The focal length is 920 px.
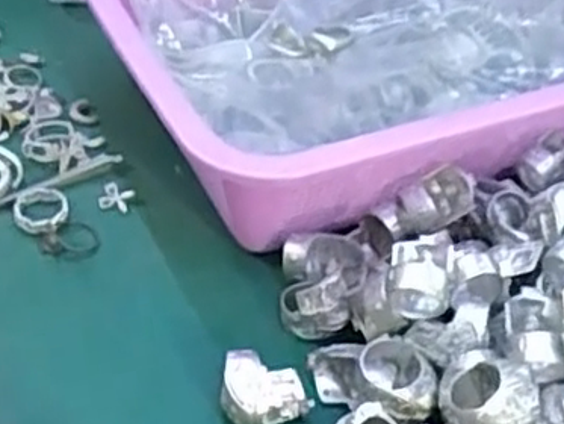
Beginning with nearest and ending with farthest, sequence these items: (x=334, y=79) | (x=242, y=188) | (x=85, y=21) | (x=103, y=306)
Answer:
(x=242, y=188), (x=103, y=306), (x=334, y=79), (x=85, y=21)

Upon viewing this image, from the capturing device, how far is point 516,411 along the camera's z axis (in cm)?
30.5

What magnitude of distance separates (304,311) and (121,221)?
106 mm

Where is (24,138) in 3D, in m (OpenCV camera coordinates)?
(-0.127, -0.036, 0.452)

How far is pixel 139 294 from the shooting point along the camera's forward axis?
0.399 metres

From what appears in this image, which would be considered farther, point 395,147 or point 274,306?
point 274,306

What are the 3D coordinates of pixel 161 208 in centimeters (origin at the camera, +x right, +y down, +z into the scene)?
(-5.8, -0.2, 44.2)

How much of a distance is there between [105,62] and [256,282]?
0.178 metres

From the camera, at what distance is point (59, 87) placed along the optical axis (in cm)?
49.8

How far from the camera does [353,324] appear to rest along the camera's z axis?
0.381m

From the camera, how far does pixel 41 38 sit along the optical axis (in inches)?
20.54

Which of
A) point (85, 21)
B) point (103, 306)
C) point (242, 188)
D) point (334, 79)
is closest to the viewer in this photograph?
point (242, 188)

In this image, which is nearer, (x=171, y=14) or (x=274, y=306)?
(x=274, y=306)

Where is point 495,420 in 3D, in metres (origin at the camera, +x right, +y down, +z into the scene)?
(0.070, 0.068, 0.302)

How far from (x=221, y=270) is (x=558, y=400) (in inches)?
6.36

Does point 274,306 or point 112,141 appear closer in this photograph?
point 274,306

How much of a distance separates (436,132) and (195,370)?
0.136m

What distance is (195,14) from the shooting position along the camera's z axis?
487 mm

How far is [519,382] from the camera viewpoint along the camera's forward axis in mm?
308

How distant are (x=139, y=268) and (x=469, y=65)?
0.644ft

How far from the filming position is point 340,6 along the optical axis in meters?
0.502

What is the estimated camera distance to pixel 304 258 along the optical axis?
40.0 centimetres

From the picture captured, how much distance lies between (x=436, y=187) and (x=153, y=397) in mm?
153
